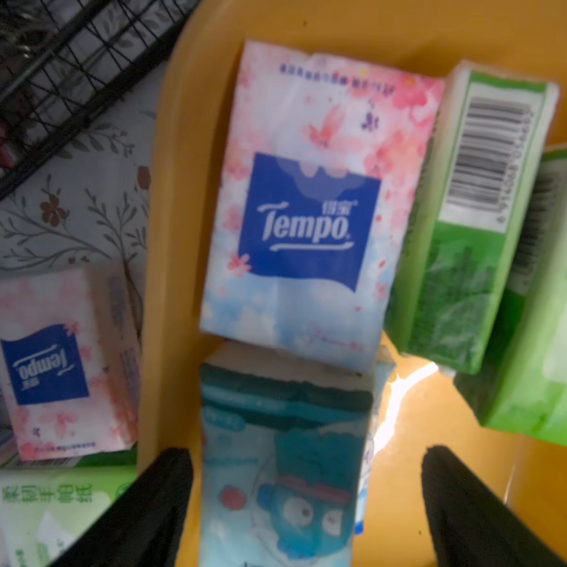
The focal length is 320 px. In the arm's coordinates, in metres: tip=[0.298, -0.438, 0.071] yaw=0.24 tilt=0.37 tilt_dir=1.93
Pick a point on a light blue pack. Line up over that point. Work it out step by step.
Light blue pack: pixel (284, 408)
Going straight down, the gripper lands at: (300, 462)
Gap right in the image: about -0.004 m
Gap up in the image: about 0.018 m
Image right, in the arm's axes = (cos(yaw), sin(yaw)) = (cos(0.24), sin(0.24)) = (0.971, 0.238)
Image up, in the arm's axes = (-sin(yaw), cos(yaw)) = (-0.238, 0.971)
Move = gap right * image right + gap up * image up = -0.004 * (0.971, 0.238) + 0.018 * (-0.238, 0.971) = (-0.008, 0.017) m
Goal = tip + move = (0.298, -0.438) + (-0.008, 0.017) = (0.290, -0.421) m
Length of the move = sqrt((-0.008)^2 + 0.017^2) = 0.019 m
Lined up already (within 0.02 m)? 0.019 < 0.02, so yes
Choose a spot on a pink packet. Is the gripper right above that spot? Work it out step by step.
Pink packet: pixel (57, 317)
Going straight down, the gripper lands at: (300, 462)
Gap right in the image: about -0.097 m
Gap up in the image: about 0.034 m
Image right, in the arm's axes = (cos(yaw), sin(yaw)) = (cos(0.24), sin(0.24)) = (0.971, 0.238)
Image up, in the arm's axes = (-sin(yaw), cos(yaw)) = (-0.238, 0.971)
Move = gap right * image right + gap up * image up = -0.097 * (0.971, 0.238) + 0.034 * (-0.238, 0.971) = (-0.102, 0.010) m
Goal = tip + move = (0.298, -0.438) + (-0.102, 0.010) = (0.196, -0.428) m
Length of the move = sqrt((-0.102)^2 + 0.010^2) = 0.102 m
Lined up (within 0.02 m)? 0.102 >= 0.02, so no
